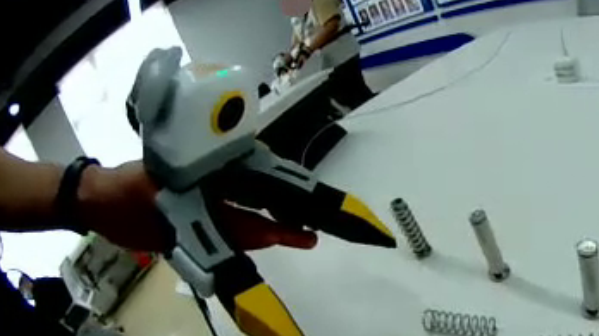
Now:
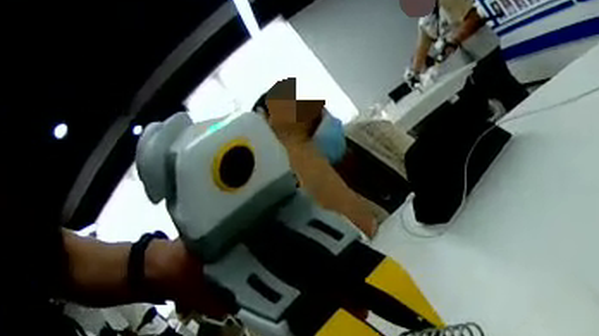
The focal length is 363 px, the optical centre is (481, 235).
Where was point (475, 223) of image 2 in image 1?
hidden
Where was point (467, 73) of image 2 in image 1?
[322, 78]
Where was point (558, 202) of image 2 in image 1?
[373, 181]
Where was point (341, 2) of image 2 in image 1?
out of view
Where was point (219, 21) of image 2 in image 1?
out of view
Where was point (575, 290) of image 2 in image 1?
hidden
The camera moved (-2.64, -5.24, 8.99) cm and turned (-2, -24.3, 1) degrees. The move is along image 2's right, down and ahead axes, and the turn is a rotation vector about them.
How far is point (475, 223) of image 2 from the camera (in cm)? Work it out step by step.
In image 1: hidden, so can't triangulate
Depth by eye ~ 46.7 cm
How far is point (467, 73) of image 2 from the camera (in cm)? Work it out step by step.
In image 1: (322, 78)
Lens distortion: too large to triangulate
Depth by eye ~ 198.2 cm
